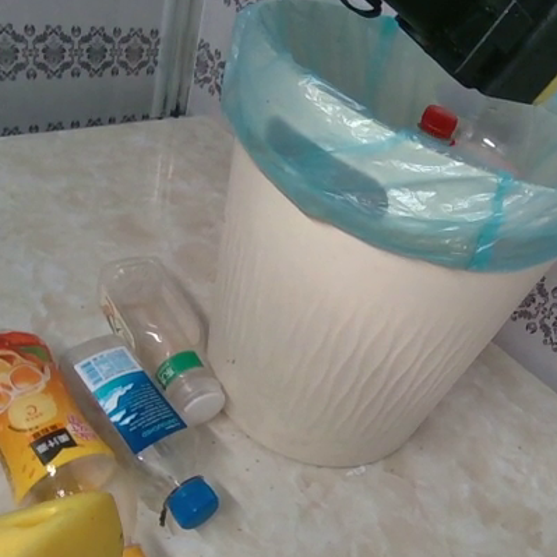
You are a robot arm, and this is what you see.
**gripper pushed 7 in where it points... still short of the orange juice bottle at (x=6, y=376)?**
yes

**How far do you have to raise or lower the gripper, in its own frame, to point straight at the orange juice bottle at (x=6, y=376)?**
4.9 in down

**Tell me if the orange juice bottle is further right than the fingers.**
no

